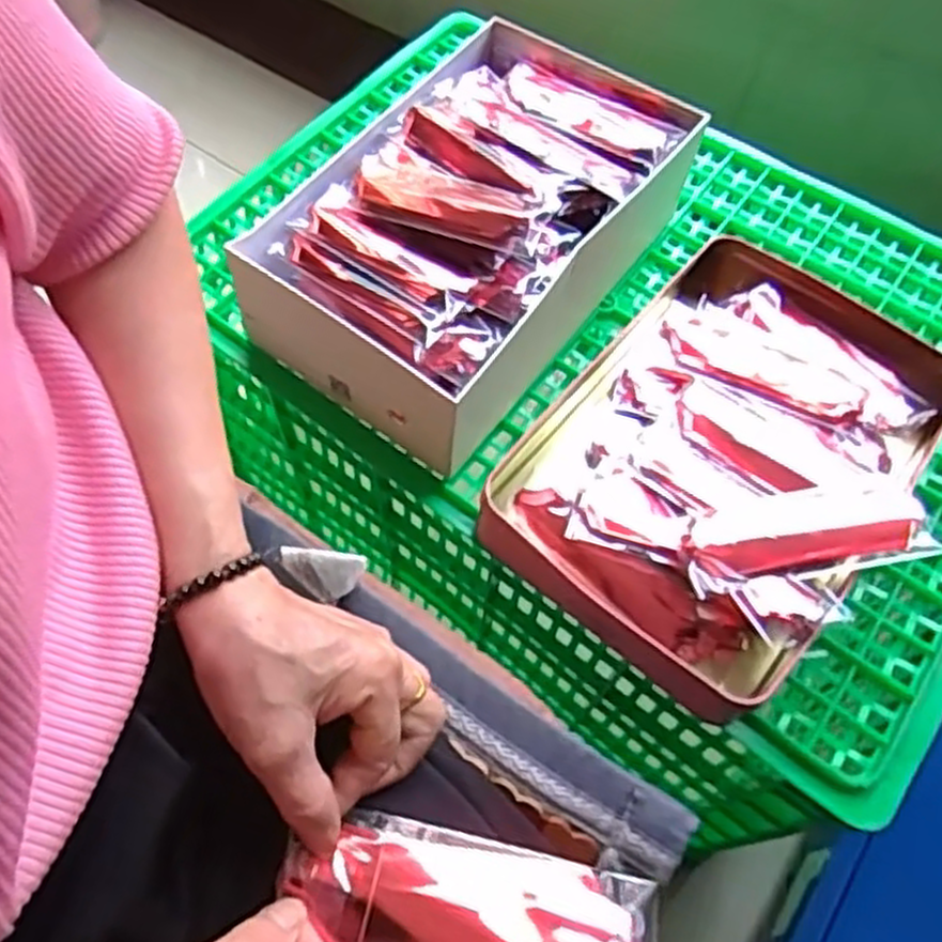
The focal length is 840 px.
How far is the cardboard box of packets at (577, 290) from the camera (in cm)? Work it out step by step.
Edges: (600, 63), (318, 391)
Real size ≈ 33.1 cm
Size in the image = √((600 − 318)² + (391 − 63)²) = 433 px
Depth = focal length × real size ÷ size in the image = 840 × 33.1 ÷ 433 = 64.2 cm
